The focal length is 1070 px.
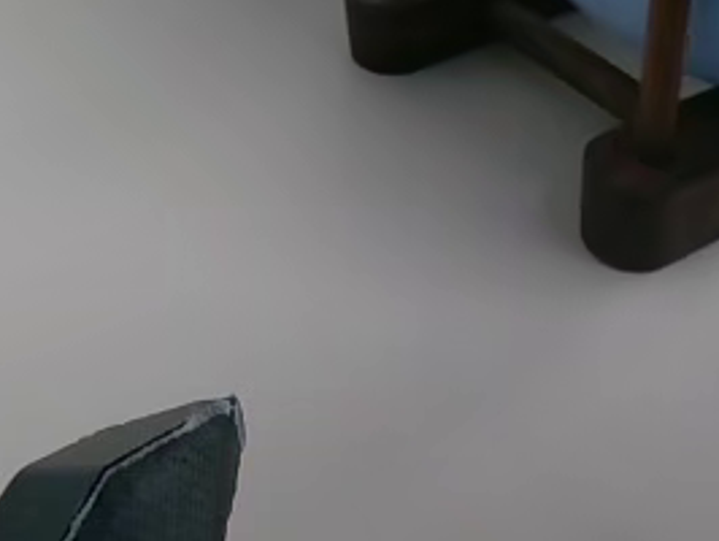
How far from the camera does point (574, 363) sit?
18.6 centimetres

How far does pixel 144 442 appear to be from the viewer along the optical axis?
0.278ft

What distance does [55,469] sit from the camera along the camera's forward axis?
0.079 metres

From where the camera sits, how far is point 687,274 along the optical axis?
8.00 inches

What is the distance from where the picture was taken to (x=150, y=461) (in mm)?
84

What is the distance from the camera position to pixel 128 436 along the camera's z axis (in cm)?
8.8

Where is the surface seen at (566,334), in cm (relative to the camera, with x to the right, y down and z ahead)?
(3.8, 1.2, 19.2)

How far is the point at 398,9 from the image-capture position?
0.268 meters

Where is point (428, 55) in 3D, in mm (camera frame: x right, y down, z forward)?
(18, -54, 274)

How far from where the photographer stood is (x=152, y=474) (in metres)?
0.084

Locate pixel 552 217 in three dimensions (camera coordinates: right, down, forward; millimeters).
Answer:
(40, -11, 221)

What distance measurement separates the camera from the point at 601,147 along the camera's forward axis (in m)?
0.209
